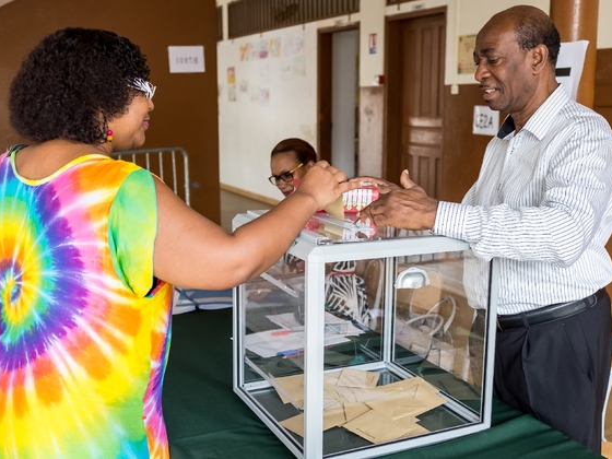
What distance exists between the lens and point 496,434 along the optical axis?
1366 mm

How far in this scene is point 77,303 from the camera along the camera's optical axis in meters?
0.97

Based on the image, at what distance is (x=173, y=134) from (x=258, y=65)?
14.6ft

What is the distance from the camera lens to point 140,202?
935 millimetres

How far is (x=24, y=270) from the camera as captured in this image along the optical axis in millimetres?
1005

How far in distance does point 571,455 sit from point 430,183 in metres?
5.24

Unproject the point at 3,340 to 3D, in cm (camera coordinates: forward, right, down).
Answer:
(103, -47, 17)

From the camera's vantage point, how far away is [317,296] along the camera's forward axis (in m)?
1.13

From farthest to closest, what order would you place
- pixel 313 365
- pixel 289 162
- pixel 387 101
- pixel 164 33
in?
pixel 387 101, pixel 164 33, pixel 289 162, pixel 313 365

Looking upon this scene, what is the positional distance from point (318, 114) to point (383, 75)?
4.42 feet

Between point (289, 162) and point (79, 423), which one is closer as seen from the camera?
point (79, 423)

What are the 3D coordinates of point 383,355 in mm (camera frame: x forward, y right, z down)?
(1581, 184, 302)

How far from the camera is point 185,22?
4.91 m

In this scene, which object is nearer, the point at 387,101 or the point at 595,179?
the point at 595,179

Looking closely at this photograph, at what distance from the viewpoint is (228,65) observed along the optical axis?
33.2ft

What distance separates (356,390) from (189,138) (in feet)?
13.0

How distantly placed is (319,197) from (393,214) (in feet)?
0.90

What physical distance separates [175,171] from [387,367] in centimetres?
361

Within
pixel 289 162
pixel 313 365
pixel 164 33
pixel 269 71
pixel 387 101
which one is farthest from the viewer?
pixel 269 71

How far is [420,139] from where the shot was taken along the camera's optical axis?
21.2 feet

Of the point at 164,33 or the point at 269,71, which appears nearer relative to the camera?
the point at 164,33

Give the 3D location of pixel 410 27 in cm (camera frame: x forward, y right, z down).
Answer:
(637, 100, -194)

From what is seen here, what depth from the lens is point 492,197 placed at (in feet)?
5.65
